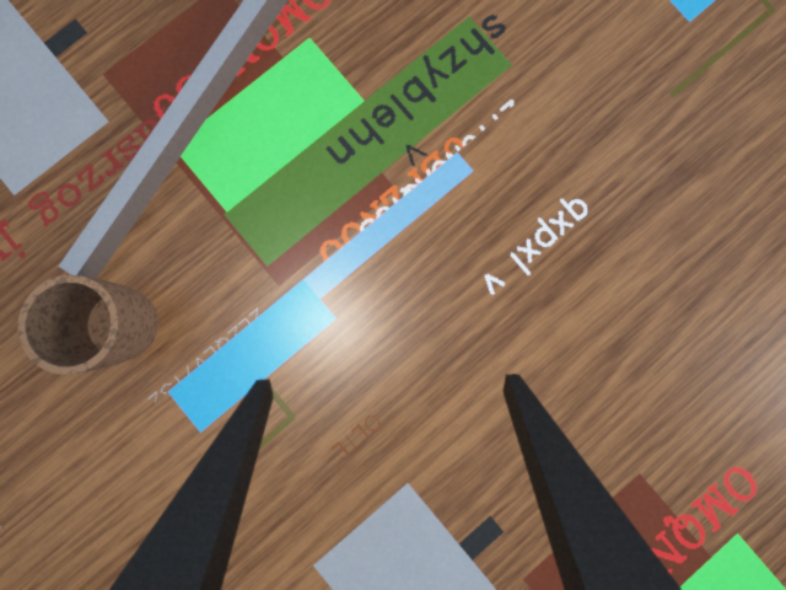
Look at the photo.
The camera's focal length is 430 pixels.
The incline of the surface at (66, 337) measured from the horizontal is 86°.
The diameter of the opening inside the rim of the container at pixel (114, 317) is 3.9 centimeters.
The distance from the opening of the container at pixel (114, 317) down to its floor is 3.8 centimeters.
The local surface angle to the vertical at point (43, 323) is 1°.
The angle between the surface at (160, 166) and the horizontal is 89°.
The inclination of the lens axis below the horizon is 86°.
